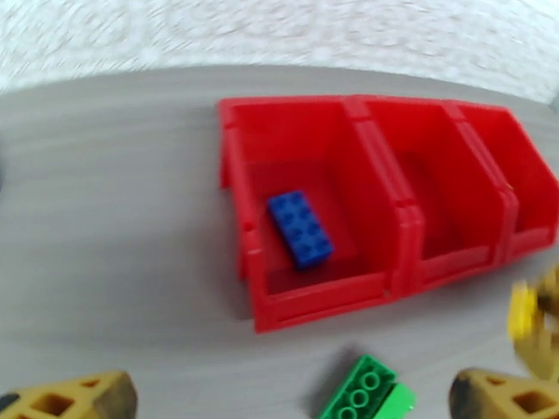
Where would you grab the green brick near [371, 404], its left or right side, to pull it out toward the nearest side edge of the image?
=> right
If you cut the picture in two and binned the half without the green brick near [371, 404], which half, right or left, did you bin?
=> left
